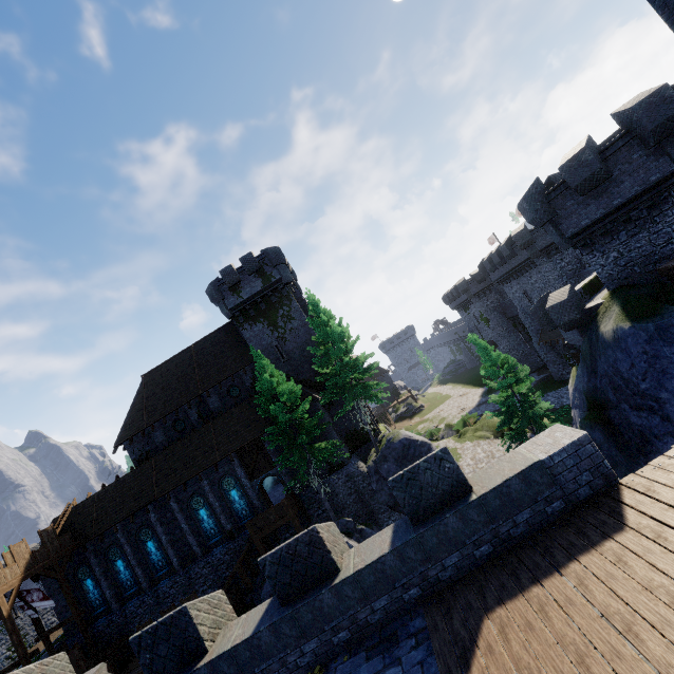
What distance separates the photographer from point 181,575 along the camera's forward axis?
26.8 m

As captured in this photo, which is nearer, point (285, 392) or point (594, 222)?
point (594, 222)

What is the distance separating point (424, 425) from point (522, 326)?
70.9ft

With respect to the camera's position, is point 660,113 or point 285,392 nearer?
point 660,113

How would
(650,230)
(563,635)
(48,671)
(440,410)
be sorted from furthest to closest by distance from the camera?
(440,410) → (650,230) → (48,671) → (563,635)

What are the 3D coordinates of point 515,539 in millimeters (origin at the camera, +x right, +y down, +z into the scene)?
(3206, 3653, 6092)

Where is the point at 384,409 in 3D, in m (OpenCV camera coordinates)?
(9.10, 14.11, 65.62)

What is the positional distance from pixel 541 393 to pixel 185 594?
104 feet

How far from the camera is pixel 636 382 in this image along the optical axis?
1496 centimetres

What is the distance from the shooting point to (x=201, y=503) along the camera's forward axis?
1088 inches

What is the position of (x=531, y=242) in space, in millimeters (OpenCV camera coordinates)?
(19192, -9285, 33330)

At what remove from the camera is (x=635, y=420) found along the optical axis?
15338 millimetres

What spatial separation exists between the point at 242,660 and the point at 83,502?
3233cm

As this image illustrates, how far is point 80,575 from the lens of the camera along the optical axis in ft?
91.0

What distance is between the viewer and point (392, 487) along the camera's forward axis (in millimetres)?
6580

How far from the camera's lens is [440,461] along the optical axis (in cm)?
657

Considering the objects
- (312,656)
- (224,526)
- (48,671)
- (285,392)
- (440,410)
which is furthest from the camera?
(440,410)

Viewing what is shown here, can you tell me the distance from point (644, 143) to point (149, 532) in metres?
39.5

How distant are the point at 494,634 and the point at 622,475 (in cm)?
1581

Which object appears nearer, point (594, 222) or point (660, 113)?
point (660, 113)

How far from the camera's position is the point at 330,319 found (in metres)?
24.8

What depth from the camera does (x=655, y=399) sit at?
47.0ft

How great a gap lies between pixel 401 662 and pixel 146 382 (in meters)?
35.6
